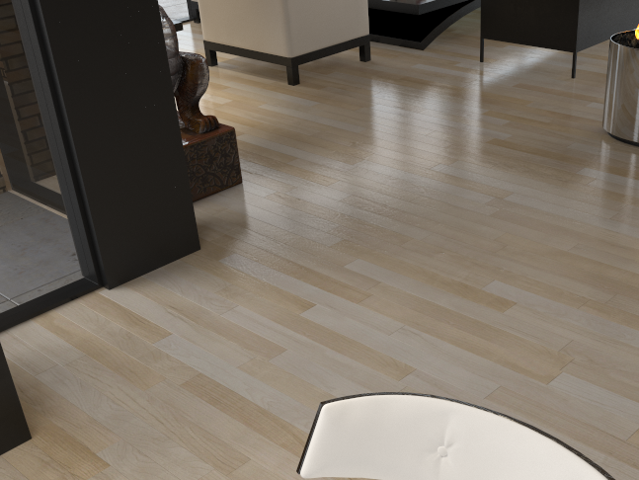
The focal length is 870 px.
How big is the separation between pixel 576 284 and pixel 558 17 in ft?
10.1

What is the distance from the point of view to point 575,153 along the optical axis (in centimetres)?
481

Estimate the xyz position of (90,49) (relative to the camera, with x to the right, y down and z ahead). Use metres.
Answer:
(-0.86, -0.71, 3.46)

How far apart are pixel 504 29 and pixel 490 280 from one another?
3.31 m

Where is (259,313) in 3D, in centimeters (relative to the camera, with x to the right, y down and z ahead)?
(-24, 30, 350)

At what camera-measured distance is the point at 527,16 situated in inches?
244

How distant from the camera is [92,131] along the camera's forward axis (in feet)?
11.6

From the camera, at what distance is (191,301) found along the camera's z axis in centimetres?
363

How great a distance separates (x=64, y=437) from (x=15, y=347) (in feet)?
2.23

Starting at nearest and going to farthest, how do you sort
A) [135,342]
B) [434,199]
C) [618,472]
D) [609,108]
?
[618,472]
[135,342]
[434,199]
[609,108]

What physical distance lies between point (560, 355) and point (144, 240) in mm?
1841

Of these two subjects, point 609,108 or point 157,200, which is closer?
point 157,200

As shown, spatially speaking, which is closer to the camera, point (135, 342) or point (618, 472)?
point (618, 472)

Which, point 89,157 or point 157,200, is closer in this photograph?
point 89,157

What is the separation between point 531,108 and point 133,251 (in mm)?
2909

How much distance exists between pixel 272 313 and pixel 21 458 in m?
1.11

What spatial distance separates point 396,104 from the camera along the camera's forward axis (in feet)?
19.2

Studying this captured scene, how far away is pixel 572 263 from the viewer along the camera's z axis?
3.67 meters

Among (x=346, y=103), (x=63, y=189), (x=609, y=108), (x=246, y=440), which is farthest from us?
(x=346, y=103)

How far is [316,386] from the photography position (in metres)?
3.01

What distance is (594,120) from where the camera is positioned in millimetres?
5291

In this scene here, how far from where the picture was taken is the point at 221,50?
6.85m

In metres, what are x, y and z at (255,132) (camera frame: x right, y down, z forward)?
(-0.39, -0.65, 5.52)
